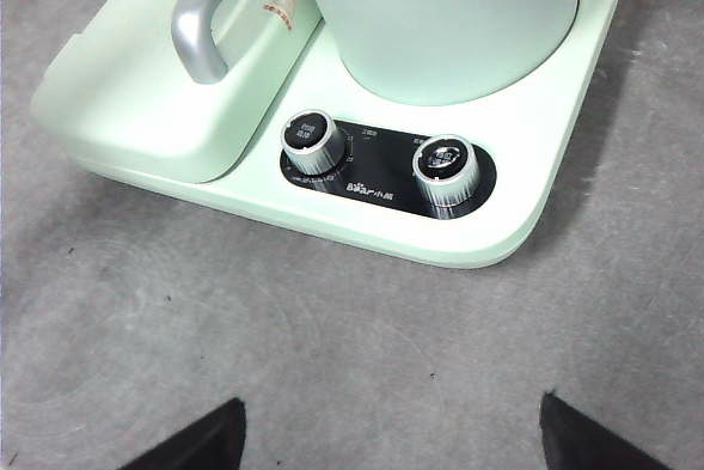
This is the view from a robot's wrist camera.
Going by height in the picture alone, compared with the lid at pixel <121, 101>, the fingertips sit lower.
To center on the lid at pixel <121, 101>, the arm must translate left.
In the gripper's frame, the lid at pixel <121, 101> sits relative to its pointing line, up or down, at 6 centimeters up.
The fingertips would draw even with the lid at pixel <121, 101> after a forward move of 26 centimeters.
